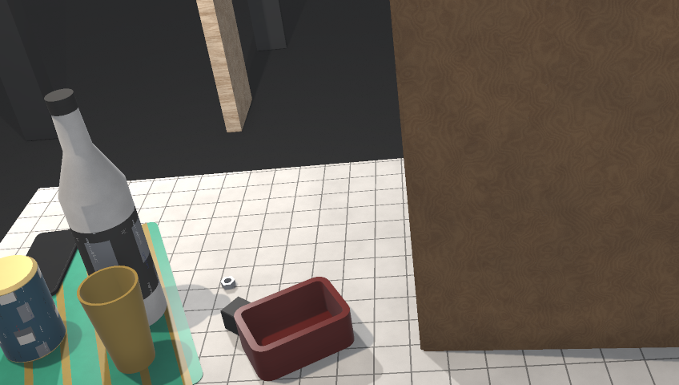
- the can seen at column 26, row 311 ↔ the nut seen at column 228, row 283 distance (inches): 9
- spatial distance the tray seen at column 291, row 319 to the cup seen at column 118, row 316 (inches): 8
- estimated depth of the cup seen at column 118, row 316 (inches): 31
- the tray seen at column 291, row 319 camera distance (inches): 35
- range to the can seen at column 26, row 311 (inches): 33
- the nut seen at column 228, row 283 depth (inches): 37
